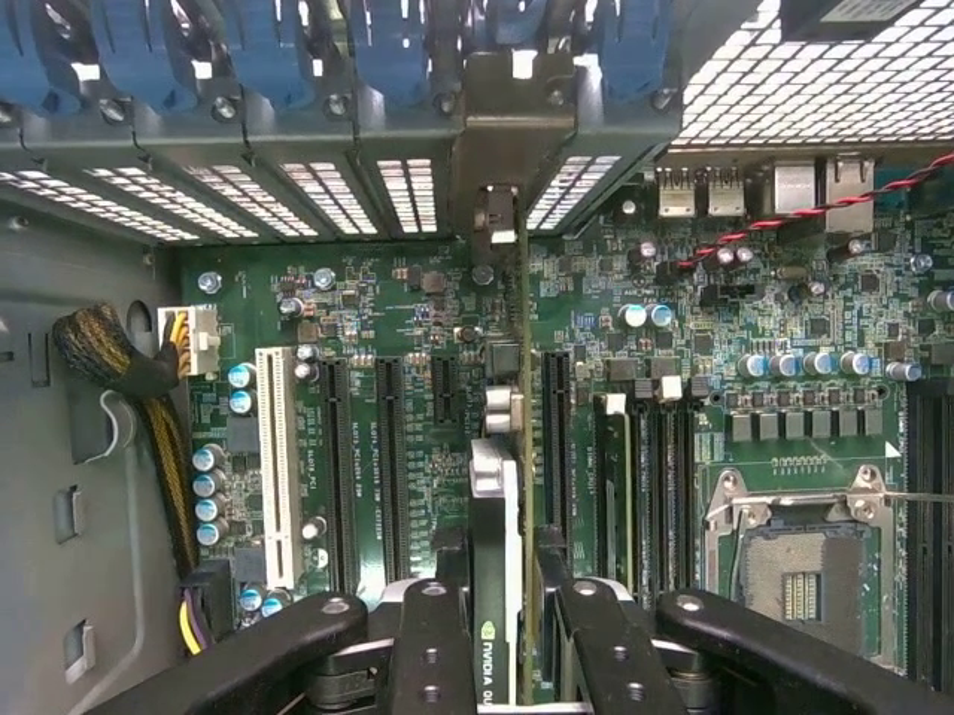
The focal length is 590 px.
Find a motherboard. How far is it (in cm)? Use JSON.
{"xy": [720, 402], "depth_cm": 22.5}
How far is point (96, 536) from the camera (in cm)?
17.0
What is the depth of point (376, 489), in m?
0.220
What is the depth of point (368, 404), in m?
0.219
